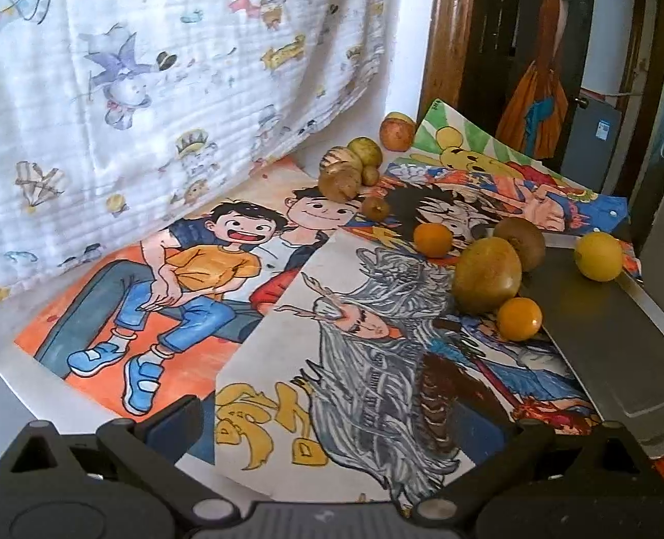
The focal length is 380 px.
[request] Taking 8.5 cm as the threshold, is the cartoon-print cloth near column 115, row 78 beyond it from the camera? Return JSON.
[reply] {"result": true}
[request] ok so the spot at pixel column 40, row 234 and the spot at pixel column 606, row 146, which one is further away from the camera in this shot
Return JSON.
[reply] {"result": "spot at pixel column 606, row 146"}
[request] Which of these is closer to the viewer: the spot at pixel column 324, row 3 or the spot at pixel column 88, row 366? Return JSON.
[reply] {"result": "spot at pixel column 88, row 366"}
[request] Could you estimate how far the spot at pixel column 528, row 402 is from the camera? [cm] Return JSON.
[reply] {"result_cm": 21.2}
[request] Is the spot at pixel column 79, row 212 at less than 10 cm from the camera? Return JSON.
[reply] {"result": false}
